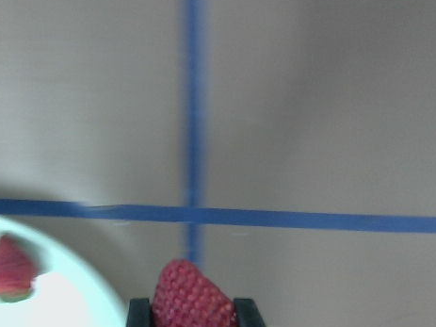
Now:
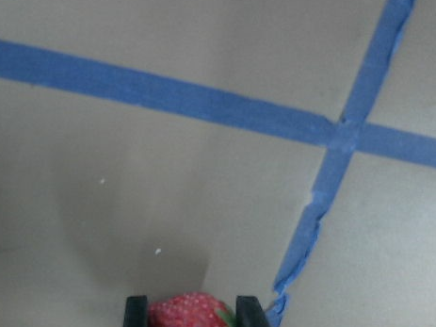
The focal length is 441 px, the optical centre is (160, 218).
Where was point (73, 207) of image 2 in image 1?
[414, 285]
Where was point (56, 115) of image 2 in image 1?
[409, 241]
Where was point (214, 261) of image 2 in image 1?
out of view
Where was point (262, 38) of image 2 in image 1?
out of view
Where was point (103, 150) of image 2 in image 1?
[432, 254]
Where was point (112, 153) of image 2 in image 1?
out of view
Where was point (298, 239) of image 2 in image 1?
out of view
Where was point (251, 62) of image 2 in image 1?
out of view
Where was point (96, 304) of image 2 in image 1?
out of view
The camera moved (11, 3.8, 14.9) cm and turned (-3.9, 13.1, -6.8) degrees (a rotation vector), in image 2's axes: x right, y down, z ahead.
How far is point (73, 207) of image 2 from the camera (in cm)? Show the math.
Match in image 1: (414, 285)
Lens distortion: small
Corrected for the turn = (414, 285) rotated by (3.9, -13.1, 6.8) degrees = (285, 271)
Parallax in x = 285 - 73 = 212 px
Pixels from centre = 285 - 160 = 125 px
Depth = (focal length * move right - pixels from centre * move ahead) / parallax = (441 * 11 - 125 * 14.9) / 212 = (4851 - 1862.5) / 212 = 2988.5 / 212 = 14.1 cm
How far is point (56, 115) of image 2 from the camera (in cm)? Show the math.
Match in image 1: (409, 241)
Lens distortion: small
Corrected for the turn = (409, 241) rotated by (3.9, -13.1, 6.8) degrees = (287, 231)
Parallax in x = 287 - 56 = 231 px
Pixels from centre = 287 - 160 = 127 px
Depth = (focal length * move right - pixels from centre * move ahead) / parallax = (441 * 11 - 127 * 14.9) / 231 = (4851 - 1892.3) / 231 = 2958.7 / 231 = 12.8 cm
